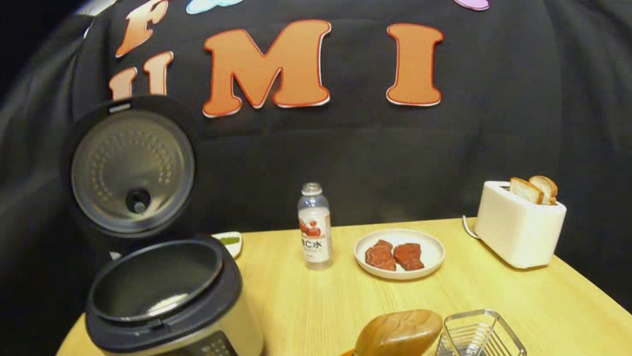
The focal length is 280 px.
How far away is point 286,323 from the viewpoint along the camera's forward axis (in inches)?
15.92

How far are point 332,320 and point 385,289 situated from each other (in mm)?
132

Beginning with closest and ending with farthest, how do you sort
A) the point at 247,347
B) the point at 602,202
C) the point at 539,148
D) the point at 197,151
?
the point at 247,347, the point at 197,151, the point at 602,202, the point at 539,148

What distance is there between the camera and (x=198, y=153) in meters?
0.40

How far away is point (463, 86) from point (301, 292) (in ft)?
2.57

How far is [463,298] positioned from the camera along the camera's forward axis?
0.39 metres

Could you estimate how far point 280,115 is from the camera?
76.5cm

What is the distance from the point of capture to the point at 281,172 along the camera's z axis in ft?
2.66

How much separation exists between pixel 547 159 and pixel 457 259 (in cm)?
64.1

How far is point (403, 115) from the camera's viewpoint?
75.5 centimetres

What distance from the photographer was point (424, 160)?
0.78m

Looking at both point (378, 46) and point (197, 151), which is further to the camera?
point (378, 46)

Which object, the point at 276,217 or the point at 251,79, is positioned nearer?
the point at 251,79

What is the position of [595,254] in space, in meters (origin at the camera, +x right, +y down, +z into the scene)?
(0.883, 0.220, 0.489)

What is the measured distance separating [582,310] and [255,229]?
919mm

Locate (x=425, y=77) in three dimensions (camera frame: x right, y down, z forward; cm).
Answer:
(29.8, -35.5, 71.7)

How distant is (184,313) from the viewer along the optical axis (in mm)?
216

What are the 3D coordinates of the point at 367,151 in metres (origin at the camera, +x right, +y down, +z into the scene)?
(0.145, -0.090, 0.786)

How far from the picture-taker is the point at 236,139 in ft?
2.58

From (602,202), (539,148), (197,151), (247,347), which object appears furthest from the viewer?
(539,148)

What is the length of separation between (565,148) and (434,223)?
60.4cm

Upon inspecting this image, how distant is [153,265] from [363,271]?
426 millimetres
